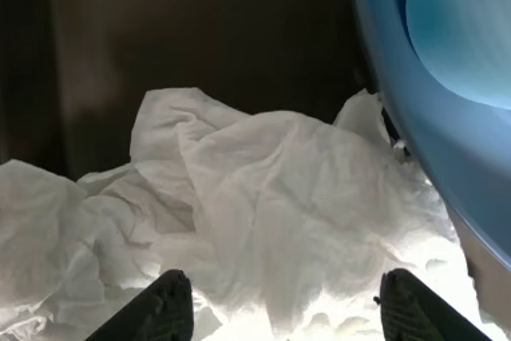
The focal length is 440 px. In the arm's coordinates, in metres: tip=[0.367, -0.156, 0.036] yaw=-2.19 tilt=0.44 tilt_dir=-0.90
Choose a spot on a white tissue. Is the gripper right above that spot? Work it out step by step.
White tissue: pixel (269, 202)
Where the gripper would land: (275, 282)
Offset right in the picture ≈ -0.001 m
Offset up in the picture ≈ 0.019 m
Picture right, in the arm's axes = (cos(yaw), sin(yaw)) = (cos(-2.19), sin(-2.19)) = (-0.580, -0.814)
Picture up, in the arm's axes = (-sin(yaw), cos(yaw)) = (0.814, -0.580)
Move = offset right × picture right + offset up × picture up = -0.001 × (-0.580, -0.814) + 0.019 × (0.814, -0.580) = (0.016, -0.010) m
New position = tip + move = (0.367, -0.156) + (0.016, -0.010) = (0.383, -0.166) m
Length of the move = √(0.016² + (-0.010)²) = 0.019 m
Lined up (within 0.02 m)? 0.019 < 0.02, so yes
